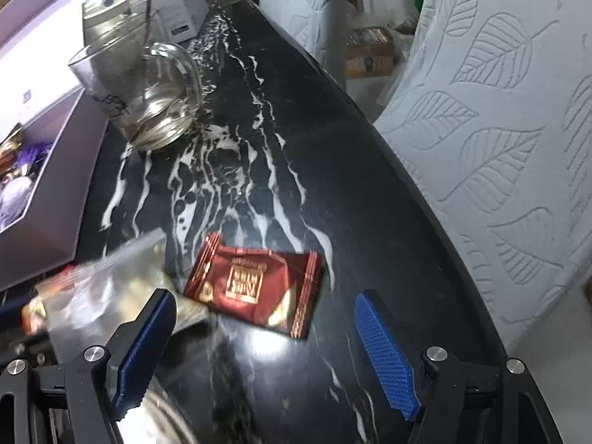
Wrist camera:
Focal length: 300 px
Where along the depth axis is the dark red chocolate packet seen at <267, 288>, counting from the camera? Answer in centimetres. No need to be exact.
14
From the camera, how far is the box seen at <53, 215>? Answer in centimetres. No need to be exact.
19
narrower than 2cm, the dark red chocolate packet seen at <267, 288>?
no
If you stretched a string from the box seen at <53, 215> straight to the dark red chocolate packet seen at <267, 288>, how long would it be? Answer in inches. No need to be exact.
7
